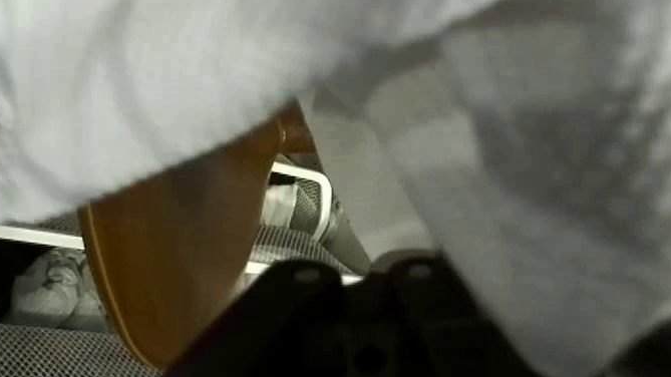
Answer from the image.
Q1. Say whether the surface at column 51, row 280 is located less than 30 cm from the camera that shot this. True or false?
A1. false

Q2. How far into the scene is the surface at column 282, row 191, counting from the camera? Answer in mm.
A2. around 881 mm

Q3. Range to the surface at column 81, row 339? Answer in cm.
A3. around 54.6 cm

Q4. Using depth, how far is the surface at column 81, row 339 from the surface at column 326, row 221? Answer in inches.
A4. around 15.4 in

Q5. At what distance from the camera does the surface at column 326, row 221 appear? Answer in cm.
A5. around 89.0 cm

